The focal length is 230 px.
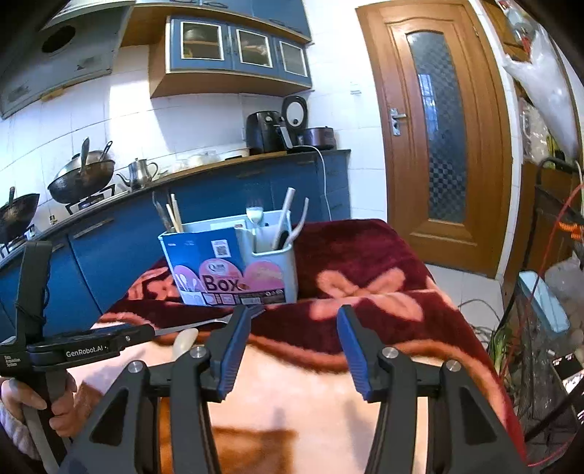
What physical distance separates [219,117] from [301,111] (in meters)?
0.621

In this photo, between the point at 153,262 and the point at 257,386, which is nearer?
the point at 257,386

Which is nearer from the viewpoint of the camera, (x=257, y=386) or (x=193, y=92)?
(x=257, y=386)

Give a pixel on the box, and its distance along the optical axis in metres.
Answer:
(234,269), 0.274 metres

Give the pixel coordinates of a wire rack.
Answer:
(548, 328)

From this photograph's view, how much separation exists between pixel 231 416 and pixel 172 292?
0.291 meters

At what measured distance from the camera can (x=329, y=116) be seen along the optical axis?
1400mm

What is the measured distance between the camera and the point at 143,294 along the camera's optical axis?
0.382 m

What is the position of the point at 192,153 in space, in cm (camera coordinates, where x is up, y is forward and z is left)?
(58.7, 112.7, 59.0)

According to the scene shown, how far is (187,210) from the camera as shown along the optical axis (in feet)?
2.358

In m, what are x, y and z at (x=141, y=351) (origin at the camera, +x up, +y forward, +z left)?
(-0.129, 0.224, 0.199)

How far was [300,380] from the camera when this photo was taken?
18.2 cm

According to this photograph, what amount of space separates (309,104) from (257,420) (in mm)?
1825

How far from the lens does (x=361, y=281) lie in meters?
0.332

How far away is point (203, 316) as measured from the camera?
0.936ft

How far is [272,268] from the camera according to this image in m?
0.277

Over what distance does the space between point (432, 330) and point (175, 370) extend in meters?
0.241

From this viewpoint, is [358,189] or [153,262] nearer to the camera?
[153,262]

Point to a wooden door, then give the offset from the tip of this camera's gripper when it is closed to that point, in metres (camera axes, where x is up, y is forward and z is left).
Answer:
(438, 146), offset (0.678, 0.887, -0.871)

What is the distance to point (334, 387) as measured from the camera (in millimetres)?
169
